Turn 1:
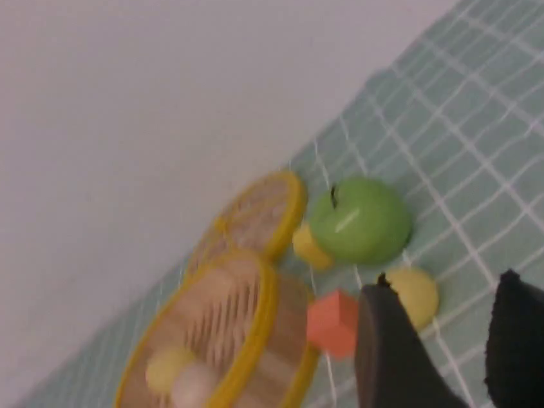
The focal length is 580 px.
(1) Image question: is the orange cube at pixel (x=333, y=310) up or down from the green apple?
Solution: down
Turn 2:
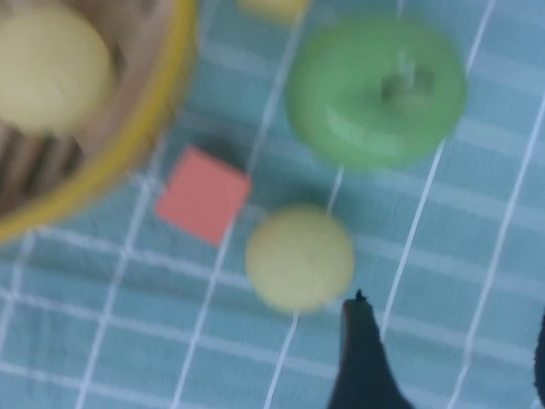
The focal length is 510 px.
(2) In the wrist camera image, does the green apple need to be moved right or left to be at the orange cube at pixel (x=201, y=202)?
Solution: left
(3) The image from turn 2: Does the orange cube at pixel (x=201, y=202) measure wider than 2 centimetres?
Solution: yes
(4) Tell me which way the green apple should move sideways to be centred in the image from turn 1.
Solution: left
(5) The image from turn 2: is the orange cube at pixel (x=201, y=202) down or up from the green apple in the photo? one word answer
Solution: down
